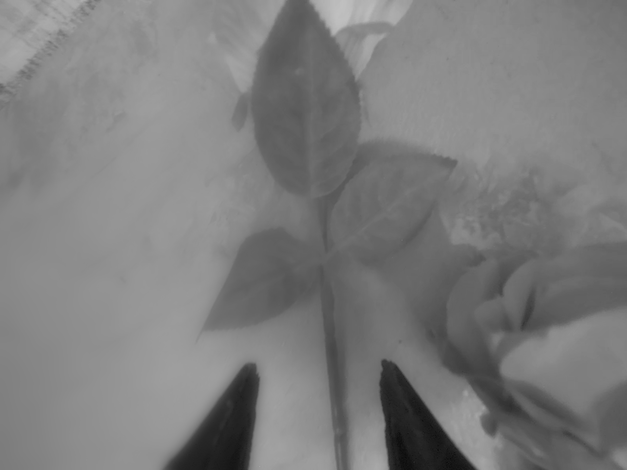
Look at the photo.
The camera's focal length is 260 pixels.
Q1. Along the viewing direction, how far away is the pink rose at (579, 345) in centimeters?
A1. 5.6 centimetres

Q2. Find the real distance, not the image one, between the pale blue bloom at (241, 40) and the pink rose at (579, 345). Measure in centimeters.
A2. 13.3 centimetres

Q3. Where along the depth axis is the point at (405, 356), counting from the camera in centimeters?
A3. 11.1 centimetres

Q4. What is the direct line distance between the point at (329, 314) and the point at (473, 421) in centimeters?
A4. 6.8 centimetres

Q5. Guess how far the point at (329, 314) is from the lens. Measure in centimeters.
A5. 12.0 centimetres

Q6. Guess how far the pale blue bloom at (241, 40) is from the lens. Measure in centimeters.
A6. 10.0 centimetres

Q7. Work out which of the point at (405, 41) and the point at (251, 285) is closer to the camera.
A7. the point at (251, 285)

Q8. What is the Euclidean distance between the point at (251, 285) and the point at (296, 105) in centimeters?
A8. 6.5 centimetres

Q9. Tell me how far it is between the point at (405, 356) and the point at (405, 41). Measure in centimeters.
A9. 13.6 centimetres

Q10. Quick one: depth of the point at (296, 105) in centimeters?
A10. 9.5 centimetres

